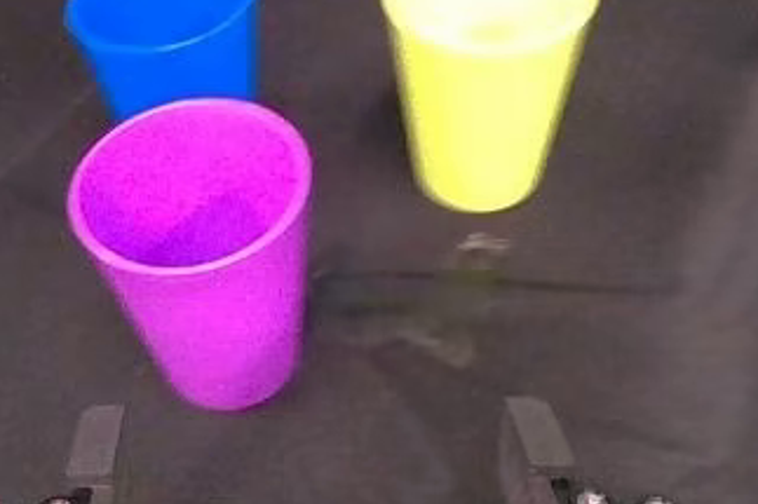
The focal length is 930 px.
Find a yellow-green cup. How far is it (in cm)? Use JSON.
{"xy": [489, 12], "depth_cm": 32.5}
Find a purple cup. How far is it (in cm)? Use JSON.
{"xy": [191, 200], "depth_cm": 28.8}
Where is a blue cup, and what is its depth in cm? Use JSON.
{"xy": [160, 19], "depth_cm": 35.3}
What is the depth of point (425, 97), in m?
0.299
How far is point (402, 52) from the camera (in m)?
0.298
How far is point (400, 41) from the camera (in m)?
0.295
